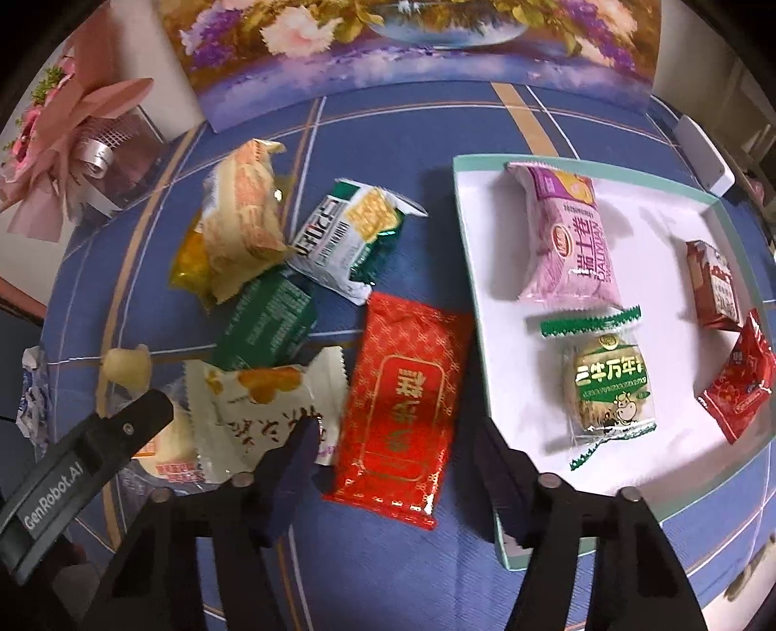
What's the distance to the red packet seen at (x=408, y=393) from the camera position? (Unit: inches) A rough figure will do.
It's 6 in away.
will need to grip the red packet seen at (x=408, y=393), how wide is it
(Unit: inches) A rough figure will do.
Maybe 2 in.
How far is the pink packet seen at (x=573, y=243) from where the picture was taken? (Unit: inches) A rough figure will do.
Approximately 5 in.
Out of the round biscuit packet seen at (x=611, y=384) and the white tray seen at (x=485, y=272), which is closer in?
Pretty sure it's the round biscuit packet.
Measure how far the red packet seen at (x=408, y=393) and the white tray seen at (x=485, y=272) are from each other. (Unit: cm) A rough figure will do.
Close to 8 cm.
